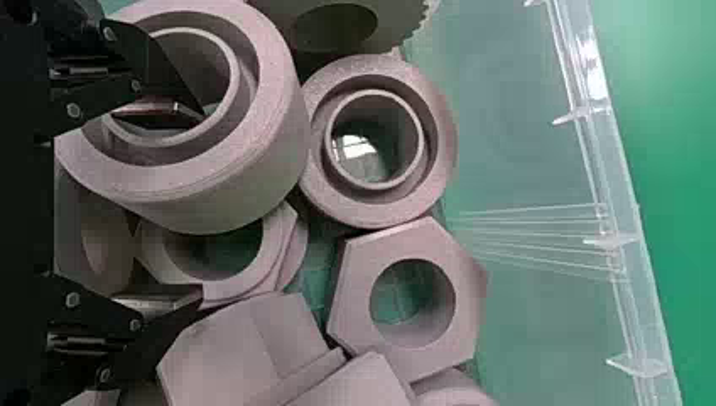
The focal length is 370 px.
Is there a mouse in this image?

no

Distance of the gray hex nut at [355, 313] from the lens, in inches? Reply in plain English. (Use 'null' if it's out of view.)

From the viewpoint of this photo, the gray hex nut at [355, 313] is 7.8 in away.

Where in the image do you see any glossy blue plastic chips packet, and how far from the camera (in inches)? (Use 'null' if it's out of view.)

null

